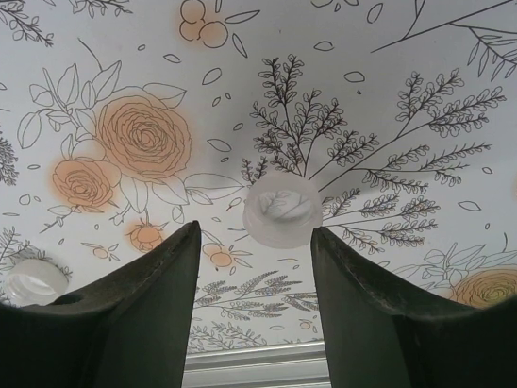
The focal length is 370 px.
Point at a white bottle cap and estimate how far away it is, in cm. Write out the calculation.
Position in the image: (283, 209)
Edges: (244, 210), (321, 210)
Apparent size = 321 − 244 = 77 px
Real size ≈ 3.4 cm
Depth = focal length × real size / apparent size = 370 × 3.4 / 77 = 16.3 cm
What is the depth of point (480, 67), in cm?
12.2
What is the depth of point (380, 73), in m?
0.126
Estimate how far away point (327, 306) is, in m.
0.110
